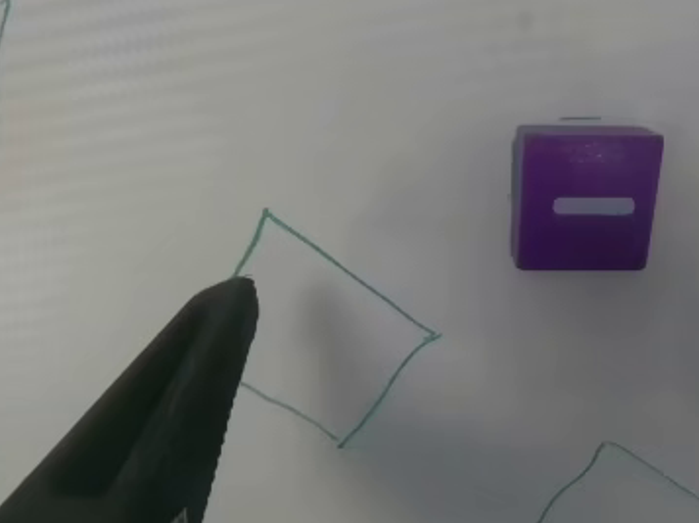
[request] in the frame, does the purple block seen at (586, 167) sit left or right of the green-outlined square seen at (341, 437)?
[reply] right
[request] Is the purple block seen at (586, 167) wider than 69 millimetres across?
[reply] no
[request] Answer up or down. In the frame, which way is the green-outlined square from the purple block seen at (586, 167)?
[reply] down
